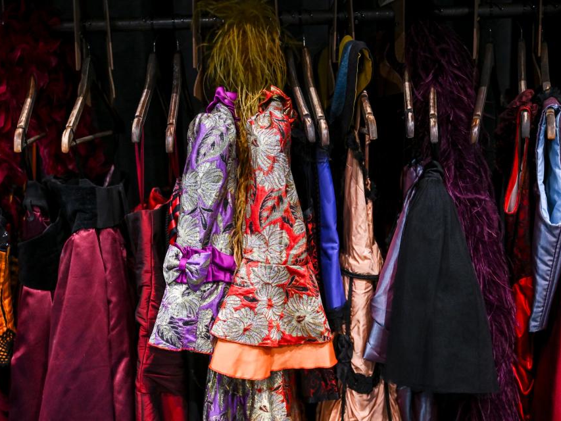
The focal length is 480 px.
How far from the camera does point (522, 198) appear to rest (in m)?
1.05

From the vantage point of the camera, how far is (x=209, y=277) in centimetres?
96

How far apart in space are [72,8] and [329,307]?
1110 millimetres

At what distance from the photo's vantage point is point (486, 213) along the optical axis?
103cm

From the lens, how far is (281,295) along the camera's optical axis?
932 millimetres

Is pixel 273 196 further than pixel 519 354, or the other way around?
pixel 519 354

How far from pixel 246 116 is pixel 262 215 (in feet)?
0.71

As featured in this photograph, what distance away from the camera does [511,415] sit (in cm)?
103

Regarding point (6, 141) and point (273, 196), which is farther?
point (6, 141)

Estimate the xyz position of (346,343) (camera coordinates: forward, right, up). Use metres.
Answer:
(1.02, 0.14, -0.28)

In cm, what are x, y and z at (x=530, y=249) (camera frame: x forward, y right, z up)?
(106, 56, -9)

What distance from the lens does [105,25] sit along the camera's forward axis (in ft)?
3.67

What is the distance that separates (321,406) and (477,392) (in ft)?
1.13

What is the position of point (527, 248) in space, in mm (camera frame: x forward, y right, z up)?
(1064, 550, -86)

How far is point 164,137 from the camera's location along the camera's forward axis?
55.4 inches

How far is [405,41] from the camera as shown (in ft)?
3.49

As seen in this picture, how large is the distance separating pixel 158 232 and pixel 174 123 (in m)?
0.23

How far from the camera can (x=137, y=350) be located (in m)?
1.08

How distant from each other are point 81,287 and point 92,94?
0.58m

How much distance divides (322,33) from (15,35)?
2.56 ft
